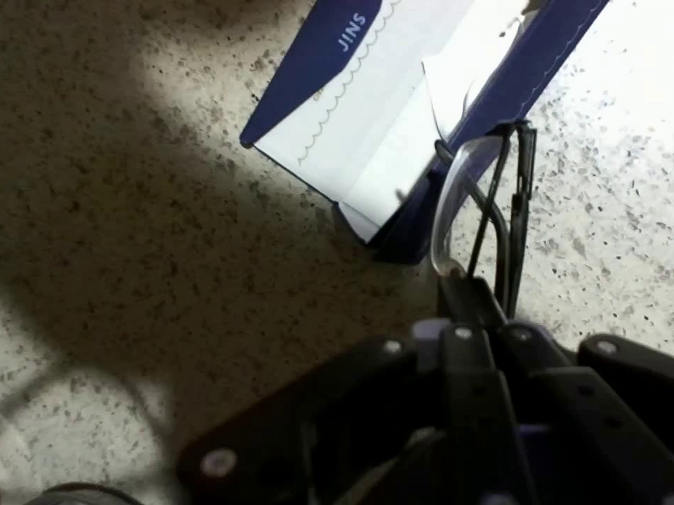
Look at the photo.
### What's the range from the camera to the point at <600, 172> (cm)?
It's 25.7cm away.

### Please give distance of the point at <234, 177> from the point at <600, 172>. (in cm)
20.3cm

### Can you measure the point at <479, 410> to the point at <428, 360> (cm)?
It comes to 3.4cm.

